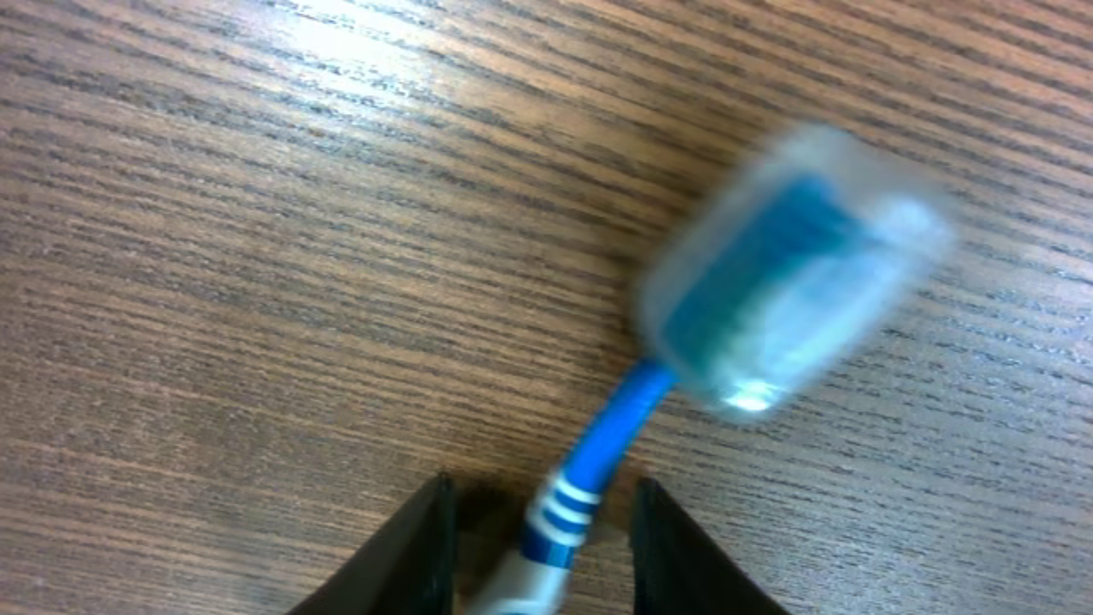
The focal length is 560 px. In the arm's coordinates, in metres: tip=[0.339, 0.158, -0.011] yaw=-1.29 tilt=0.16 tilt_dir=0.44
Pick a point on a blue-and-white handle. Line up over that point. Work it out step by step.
Blue-and-white handle: pixel (525, 588)
Spot straight below the gripper: (541, 505)
Offset right in the image ~ -0.003 m
Offset up in the image ~ -0.017 m
Image right, in the arm's axes = (cos(yaw), sin(yaw)) = (cos(-1.29), sin(-1.29)) = (0.277, -0.961)
Image up, in the arm's axes = (-sin(yaw), cos(yaw)) = (0.961, 0.277)
Move = offset right * image right + offset up * image up = -0.003 * (0.277, -0.961) + (-0.017) * (0.961, 0.277) = (-0.017, -0.002) m
New position = tip + move = (0.339, 0.158) + (-0.017, -0.002) = (0.322, 0.156) m
Length of the move = sqrt((-0.017)**2 + (-0.002)**2) = 0.017 m
Lined up to begin with (within 0.02 m)? 0.017 < 0.02, so yes
